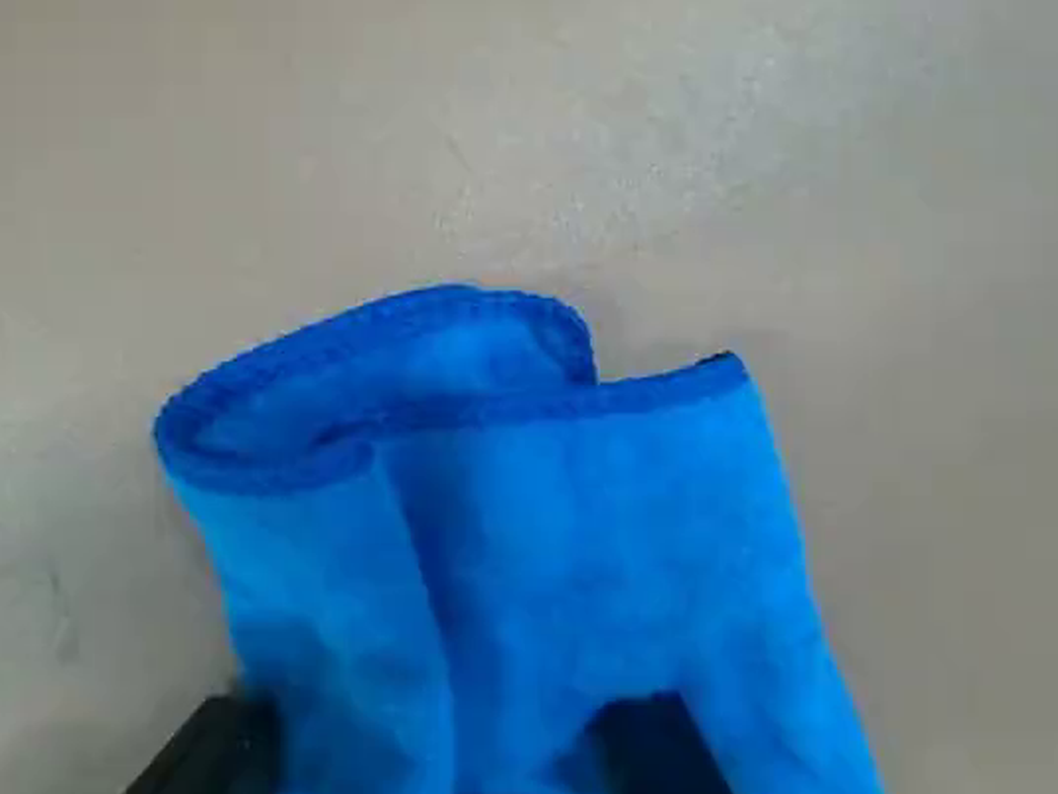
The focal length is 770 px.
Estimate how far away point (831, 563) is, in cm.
16.0
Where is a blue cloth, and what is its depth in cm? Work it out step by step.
Location: (474, 544)
Edges: (248, 678), (800, 551)
Size in the image = sqrt((800 - 248)^2 + (678 - 551)^2) = 566 px
True size: about 10.2 cm
Distance = focal length * true size / size in the image = 770 * 10.2 / 566 = 13.9 cm
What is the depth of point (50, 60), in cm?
13.7
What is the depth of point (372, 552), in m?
0.126
